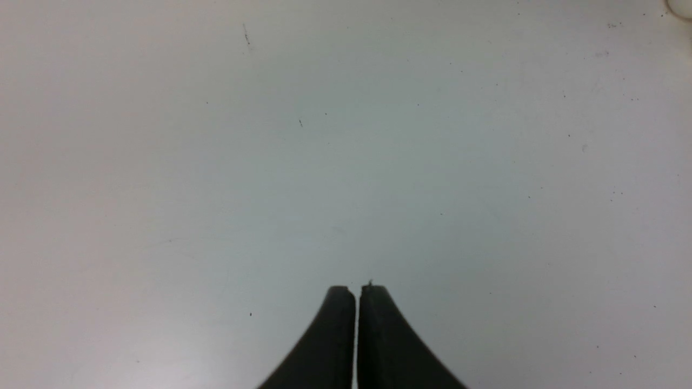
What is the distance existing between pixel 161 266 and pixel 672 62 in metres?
0.403

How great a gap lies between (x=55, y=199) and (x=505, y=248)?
276 mm

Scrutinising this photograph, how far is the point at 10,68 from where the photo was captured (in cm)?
30.3

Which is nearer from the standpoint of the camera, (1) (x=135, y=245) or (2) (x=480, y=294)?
(1) (x=135, y=245)

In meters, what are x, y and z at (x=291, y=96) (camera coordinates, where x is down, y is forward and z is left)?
(-0.069, 0.325, 0.038)

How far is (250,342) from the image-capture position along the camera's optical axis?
0.278 m

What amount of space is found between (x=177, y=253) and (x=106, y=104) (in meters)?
0.105

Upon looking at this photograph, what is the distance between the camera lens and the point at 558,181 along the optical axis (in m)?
0.338

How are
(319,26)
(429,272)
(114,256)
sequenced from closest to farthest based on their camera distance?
(114,256) < (429,272) < (319,26)

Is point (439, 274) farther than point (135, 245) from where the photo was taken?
Yes

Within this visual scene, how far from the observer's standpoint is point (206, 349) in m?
0.273

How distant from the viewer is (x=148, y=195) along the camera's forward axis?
0.960 feet

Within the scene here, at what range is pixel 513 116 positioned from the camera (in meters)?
0.347

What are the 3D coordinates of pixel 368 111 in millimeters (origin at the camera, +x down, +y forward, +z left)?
(-60, 330, -14)

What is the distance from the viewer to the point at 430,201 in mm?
319

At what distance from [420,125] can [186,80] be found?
0.157 meters

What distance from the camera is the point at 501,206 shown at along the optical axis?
327 millimetres

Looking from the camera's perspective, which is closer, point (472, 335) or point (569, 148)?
point (472, 335)

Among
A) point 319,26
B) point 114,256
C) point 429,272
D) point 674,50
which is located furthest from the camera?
point 674,50

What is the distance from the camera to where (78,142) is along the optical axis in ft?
0.969

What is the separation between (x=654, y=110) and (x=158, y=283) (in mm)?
368

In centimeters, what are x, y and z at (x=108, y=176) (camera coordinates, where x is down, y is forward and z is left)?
(-1.4, 29.2, 14.3)

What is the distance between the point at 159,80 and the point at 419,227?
0.191 m
